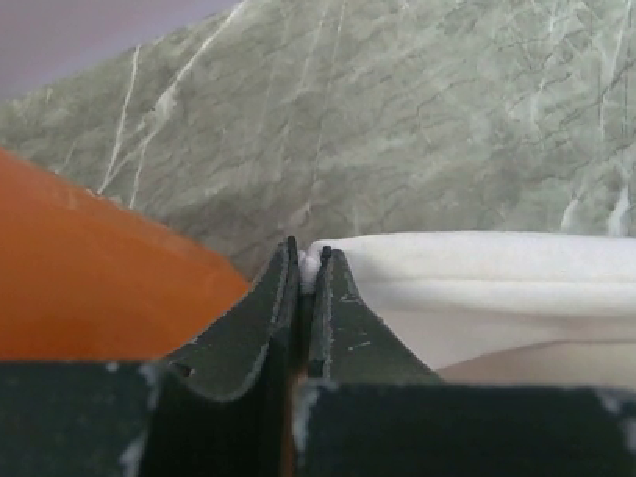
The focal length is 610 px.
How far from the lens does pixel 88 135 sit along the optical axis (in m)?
0.330

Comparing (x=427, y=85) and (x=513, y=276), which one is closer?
(x=513, y=276)

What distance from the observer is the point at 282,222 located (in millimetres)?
261

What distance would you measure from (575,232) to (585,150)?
0.030 metres

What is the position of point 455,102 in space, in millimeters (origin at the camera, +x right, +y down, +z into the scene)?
(55, -54, 238)

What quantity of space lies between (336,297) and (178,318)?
0.243 feet

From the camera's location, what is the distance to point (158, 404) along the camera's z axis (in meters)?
0.038

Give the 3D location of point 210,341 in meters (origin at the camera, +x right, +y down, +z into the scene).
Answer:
(-0.015, 0.015, 0.090)

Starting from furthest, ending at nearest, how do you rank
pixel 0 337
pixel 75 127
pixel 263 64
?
pixel 75 127 → pixel 263 64 → pixel 0 337

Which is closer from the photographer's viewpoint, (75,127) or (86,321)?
(86,321)

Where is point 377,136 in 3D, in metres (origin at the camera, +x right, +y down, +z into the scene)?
(0.025, -0.042, 0.250)

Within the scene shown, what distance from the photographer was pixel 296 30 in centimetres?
28.3

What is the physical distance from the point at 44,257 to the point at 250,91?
6.93 inches

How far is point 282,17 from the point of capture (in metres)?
0.289

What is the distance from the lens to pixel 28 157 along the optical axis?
1.141ft

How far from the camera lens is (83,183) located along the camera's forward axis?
0.321m

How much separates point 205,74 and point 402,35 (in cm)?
10.4

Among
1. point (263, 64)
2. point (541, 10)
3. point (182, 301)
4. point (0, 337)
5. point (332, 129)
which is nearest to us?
point (0, 337)

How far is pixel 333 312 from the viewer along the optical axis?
10.2cm

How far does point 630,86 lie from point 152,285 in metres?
0.174

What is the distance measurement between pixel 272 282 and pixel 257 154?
0.541 feet

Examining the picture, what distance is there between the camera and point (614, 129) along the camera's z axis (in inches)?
8.20

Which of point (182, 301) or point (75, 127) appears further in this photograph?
point (75, 127)
